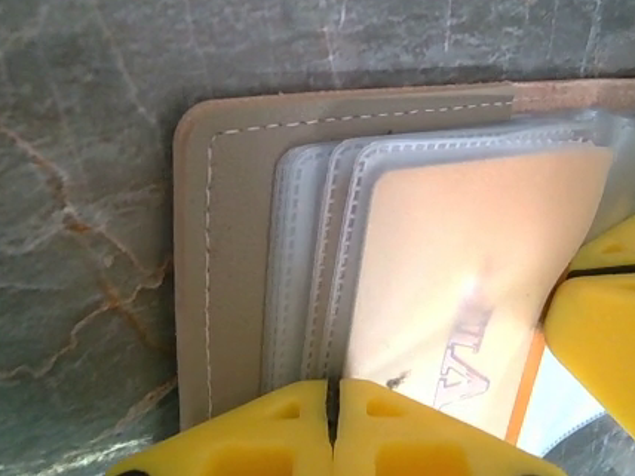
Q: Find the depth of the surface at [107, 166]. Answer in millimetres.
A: 68 mm.
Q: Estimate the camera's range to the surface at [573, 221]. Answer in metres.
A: 0.117 m.
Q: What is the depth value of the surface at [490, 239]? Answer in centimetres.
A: 10.3 cm.
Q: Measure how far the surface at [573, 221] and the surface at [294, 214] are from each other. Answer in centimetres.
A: 6.5 cm.
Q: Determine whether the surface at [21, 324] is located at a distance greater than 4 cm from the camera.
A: Yes.
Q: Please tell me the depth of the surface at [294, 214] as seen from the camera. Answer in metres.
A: 0.082 m.
